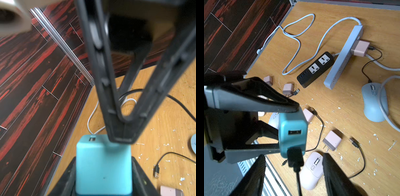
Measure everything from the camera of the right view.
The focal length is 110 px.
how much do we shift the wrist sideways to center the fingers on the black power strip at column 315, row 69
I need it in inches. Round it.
Close to 3 inches right.
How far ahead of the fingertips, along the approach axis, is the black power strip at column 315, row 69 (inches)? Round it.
About 15 inches along the axis.
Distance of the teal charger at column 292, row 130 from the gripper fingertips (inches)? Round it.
approx 1 inch
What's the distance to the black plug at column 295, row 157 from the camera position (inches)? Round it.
The depth is 4 inches.
